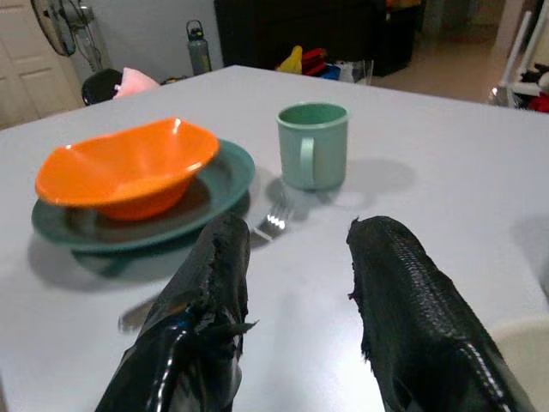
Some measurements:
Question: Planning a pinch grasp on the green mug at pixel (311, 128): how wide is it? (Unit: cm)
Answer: Something like 7.4 cm.

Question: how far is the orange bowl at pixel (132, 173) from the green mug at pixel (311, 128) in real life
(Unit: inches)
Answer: Just about 8.9 in.

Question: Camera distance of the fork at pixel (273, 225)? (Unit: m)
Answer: 0.342 m.

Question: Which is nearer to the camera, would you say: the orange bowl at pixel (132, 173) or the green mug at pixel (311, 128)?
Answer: Going with the green mug.

